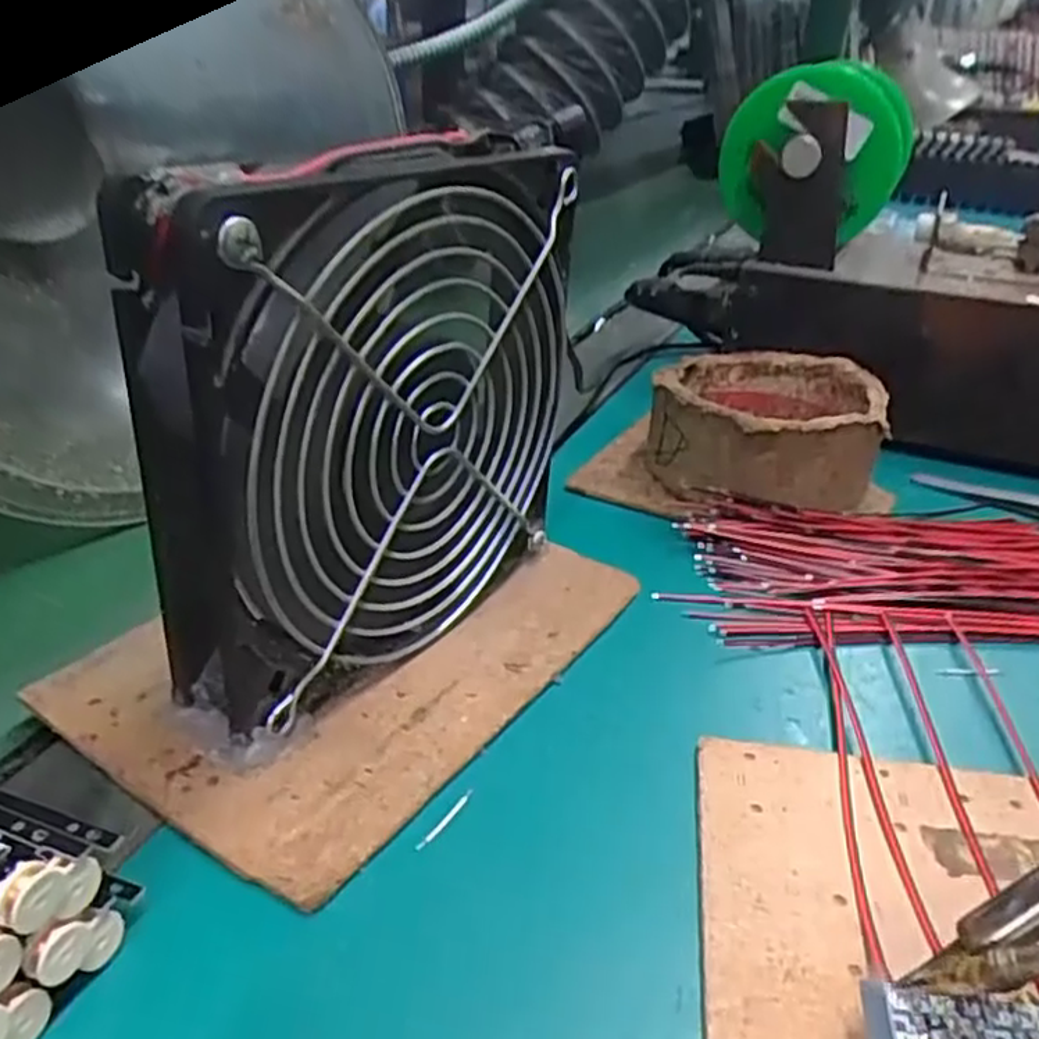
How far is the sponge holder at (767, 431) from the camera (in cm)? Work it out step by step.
Opposite edges: (650, 407), (889, 433)
True size ≈ 9.0 cm
Size in the image = sqrt((889 - 650)^2 + (433 - 407)^2) = 240 px
Focal length ≈ 880 px
Depth = focal length * true size / size in the image = 880 * 9.0 / 240 = 33.0 cm
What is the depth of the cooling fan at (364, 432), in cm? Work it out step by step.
Opposite edges: (273, 164), (273, 731)
True size ≈ 13.4 cm
Size in the image = 731 - 164 = 567 px
Depth = focal length * true size / size in the image = 880 * 13.4 / 567 = 20.8 cm
